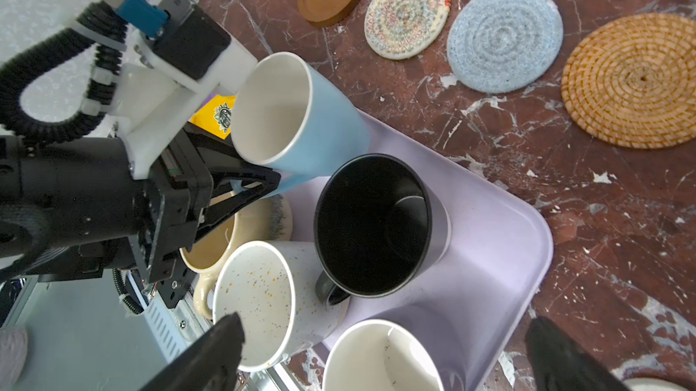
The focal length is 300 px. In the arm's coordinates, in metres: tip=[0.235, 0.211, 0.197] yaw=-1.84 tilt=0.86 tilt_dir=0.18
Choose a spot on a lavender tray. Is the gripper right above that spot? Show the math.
Lavender tray: pixel (493, 250)
Where the gripper would land: (473, 279)
Offset right in the picture ≈ 0.019 m
Offset up in the picture ≈ 0.023 m
Picture right, in the arm's axes = (cos(yaw), sin(yaw)) = (cos(-1.84), sin(-1.84)) = (-0.266, -0.964)
Picture up, in the arm's axes = (-sin(yaw), cos(yaw)) = (0.964, -0.266)
Move = offset right · picture right + offset up · picture up = 0.019 · (-0.266, -0.964) + 0.023 · (0.964, -0.266) = (0.017, -0.024) m
Target = tip + move = (0.235, 0.211) + (0.017, -0.024) = (0.252, 0.187) m
Distance to move = √(0.017² + (-0.024)²) = 0.029 m
Lined up (within 0.02 m)? 0.029 ≥ 0.02, so no
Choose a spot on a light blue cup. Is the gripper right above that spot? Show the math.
Light blue cup: pixel (288, 118)
Where the gripper would land: (473, 279)
Offset right in the picture ≈ -0.138 m
Offset up in the picture ≈ 0.133 m
Picture right, in the arm's axes = (cos(yaw), sin(yaw)) = (cos(-1.84), sin(-1.84)) = (-0.266, -0.964)
Picture up, in the arm's axes = (-sin(yaw), cos(yaw)) = (0.964, -0.266)
Move = offset right · picture right + offset up · picture up = -0.138 · (-0.266, -0.964) + 0.133 · (0.964, -0.266) = (0.165, 0.098) m
Target = tip + move = (0.235, 0.211) + (0.165, 0.098) = (0.400, 0.309) m
Distance to move = √(0.165² + 0.098²) = 0.192 m
Lined up (within 0.02 m)? 0.192 ≥ 0.02, so no
